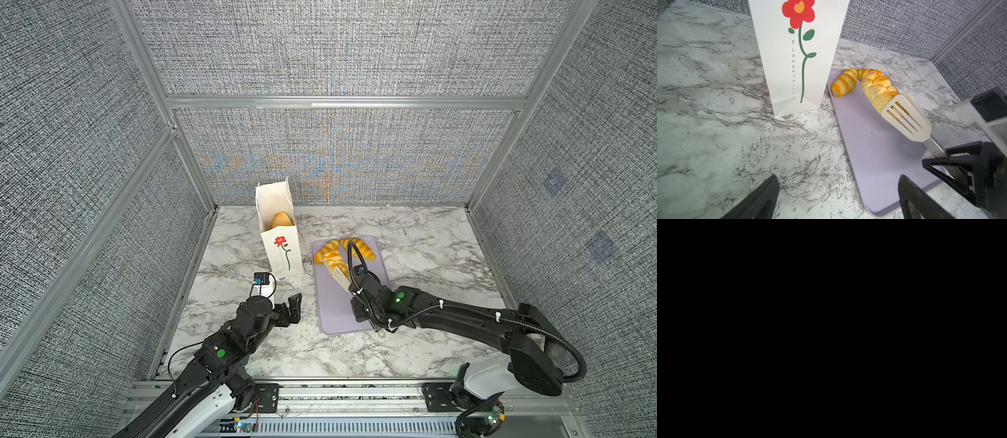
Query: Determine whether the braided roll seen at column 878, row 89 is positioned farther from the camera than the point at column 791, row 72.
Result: Yes
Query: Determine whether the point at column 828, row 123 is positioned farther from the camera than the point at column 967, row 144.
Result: Yes
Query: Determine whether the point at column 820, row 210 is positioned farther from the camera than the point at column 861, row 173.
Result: No
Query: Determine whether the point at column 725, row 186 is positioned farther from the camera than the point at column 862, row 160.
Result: No
